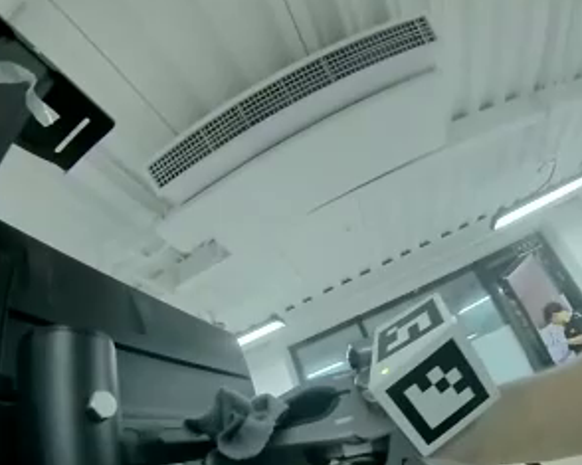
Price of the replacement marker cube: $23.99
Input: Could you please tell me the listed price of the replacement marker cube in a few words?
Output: $23.99
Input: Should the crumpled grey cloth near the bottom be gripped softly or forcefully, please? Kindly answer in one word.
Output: Softly
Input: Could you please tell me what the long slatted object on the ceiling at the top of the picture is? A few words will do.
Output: An air vent grille
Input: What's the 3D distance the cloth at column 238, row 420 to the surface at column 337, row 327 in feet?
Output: 12.1
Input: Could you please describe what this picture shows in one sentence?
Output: It is a tilted, upward-looking view of an indoor room with a long ceiling vent, bright strip lights, dark equipment in the foreground, a white cube with black-and-white square markers, and people in the background at the right.
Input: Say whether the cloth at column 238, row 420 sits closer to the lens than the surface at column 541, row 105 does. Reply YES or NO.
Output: YES
